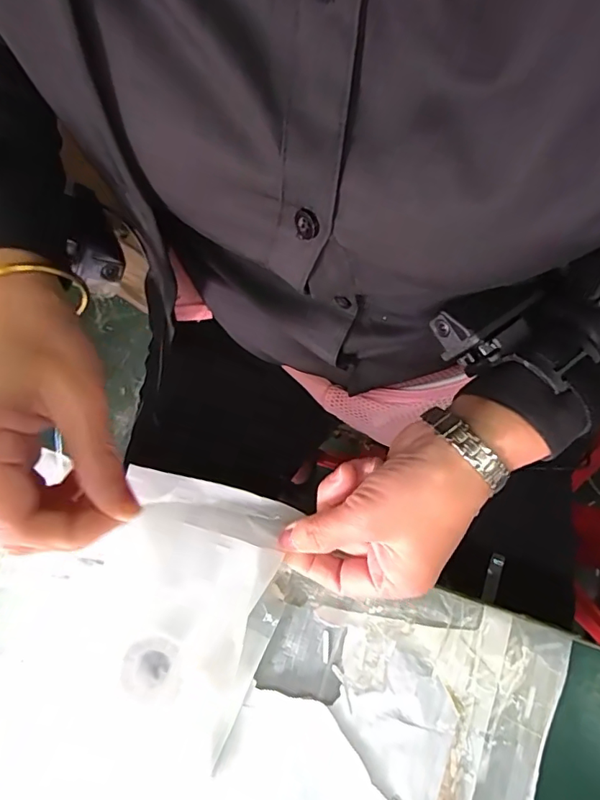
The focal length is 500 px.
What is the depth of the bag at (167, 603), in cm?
30.2
